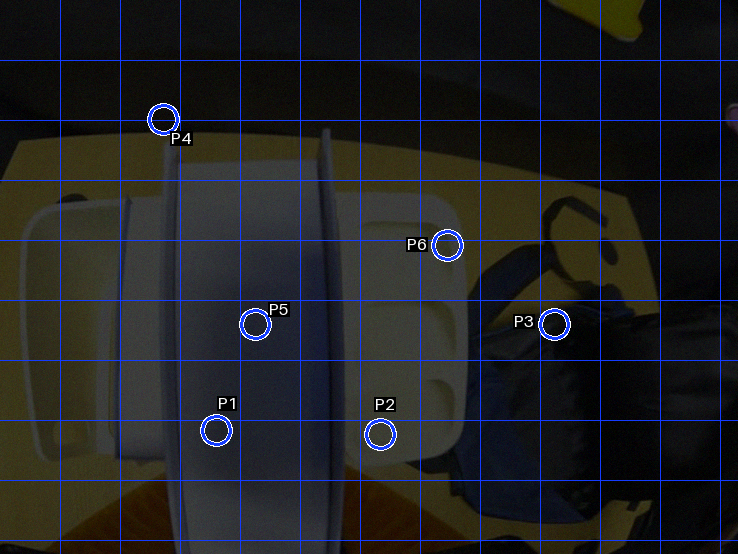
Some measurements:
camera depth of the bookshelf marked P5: 9.1 centimetres
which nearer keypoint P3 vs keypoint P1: Keypoint P1
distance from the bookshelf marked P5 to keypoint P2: 22.3 centimetres
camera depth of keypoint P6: 31.4 centimetres
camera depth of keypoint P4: 44.4 centimetres
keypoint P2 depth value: 27.7 centimetres
